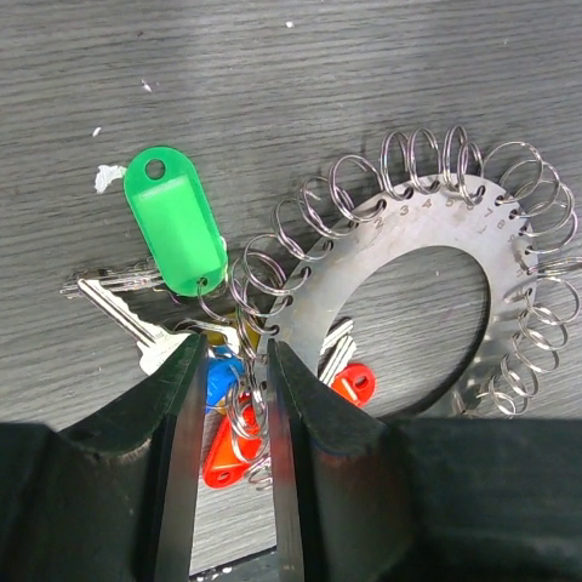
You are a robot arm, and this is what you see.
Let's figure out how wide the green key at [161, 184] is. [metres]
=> It's about 0.022m across.
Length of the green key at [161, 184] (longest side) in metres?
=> Somewhere around 0.048m.
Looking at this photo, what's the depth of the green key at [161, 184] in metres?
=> 0.141m, roughly.
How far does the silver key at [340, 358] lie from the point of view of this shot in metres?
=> Looks like 0.193m.
